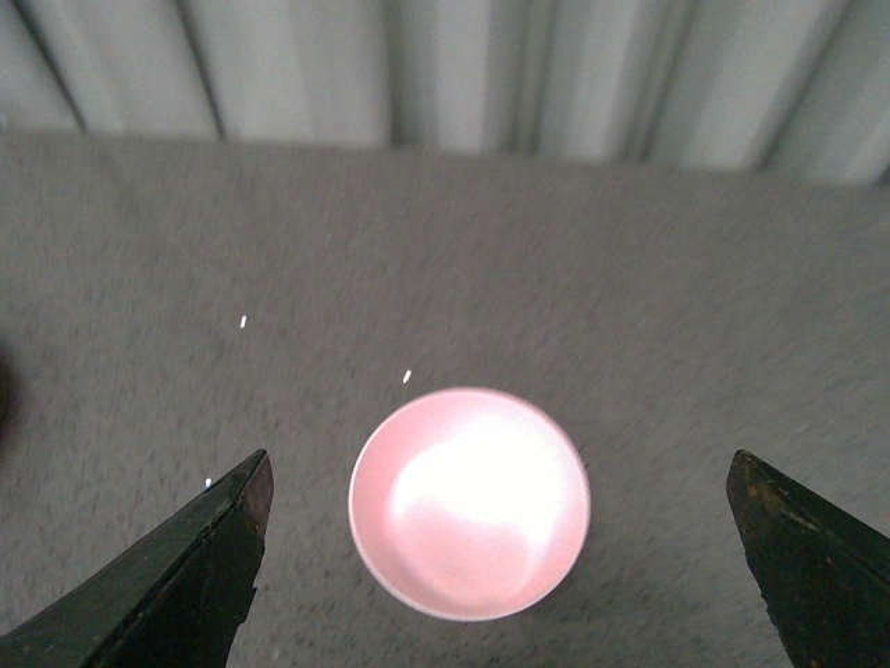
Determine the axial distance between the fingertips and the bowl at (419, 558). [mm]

122 millimetres

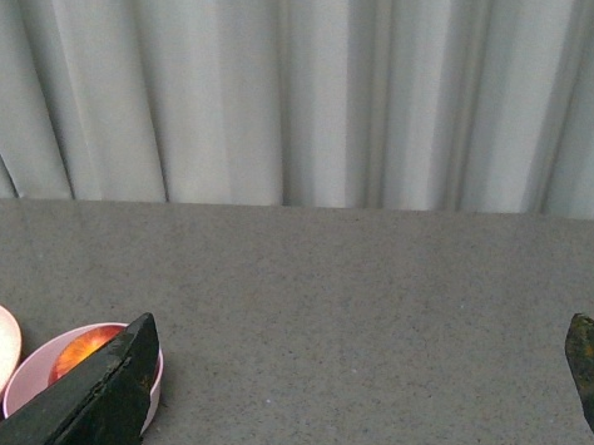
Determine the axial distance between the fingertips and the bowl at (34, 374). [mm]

214 millimetres

